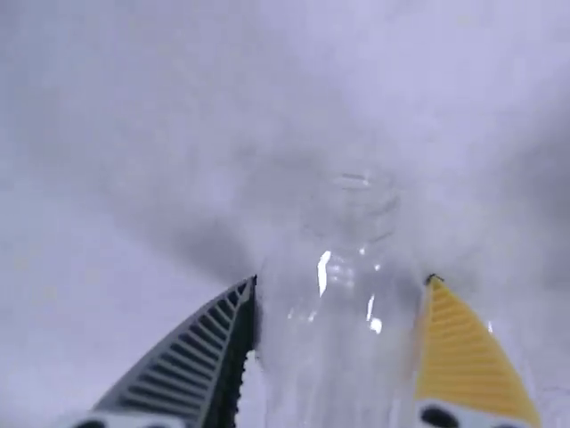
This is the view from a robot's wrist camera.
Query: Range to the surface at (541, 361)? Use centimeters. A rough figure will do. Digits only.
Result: 14
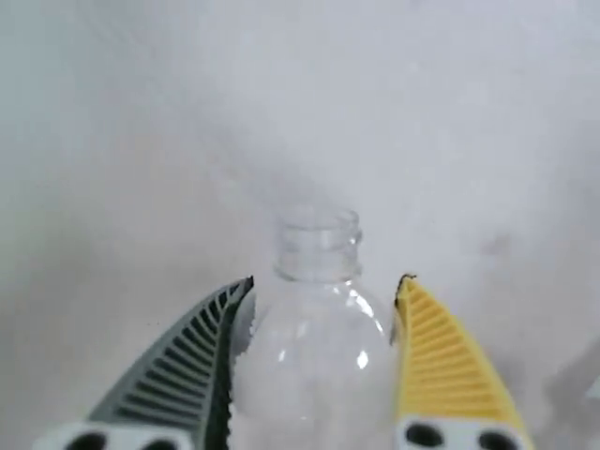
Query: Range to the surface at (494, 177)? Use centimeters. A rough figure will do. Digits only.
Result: 23
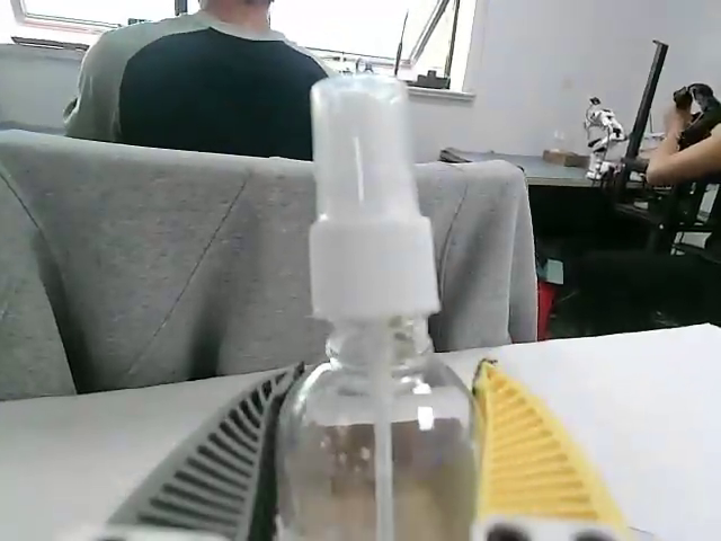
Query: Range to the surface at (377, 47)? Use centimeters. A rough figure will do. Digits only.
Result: 252
